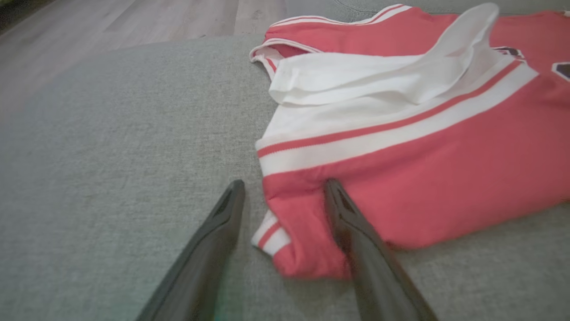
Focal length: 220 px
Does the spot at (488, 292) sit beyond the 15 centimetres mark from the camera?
No

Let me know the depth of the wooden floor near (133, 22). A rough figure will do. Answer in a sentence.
I'd say 117 centimetres.

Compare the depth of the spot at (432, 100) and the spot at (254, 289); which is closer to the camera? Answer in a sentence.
The spot at (254, 289) is the nearer one.

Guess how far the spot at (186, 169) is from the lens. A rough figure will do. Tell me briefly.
11 centimetres.

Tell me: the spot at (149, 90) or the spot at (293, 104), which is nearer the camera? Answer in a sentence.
That would be the spot at (293, 104).

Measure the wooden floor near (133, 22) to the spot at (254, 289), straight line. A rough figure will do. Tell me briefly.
Best guess: 162 centimetres.

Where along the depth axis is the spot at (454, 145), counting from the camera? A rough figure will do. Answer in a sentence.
The spot at (454, 145) sits about 10 centimetres away.

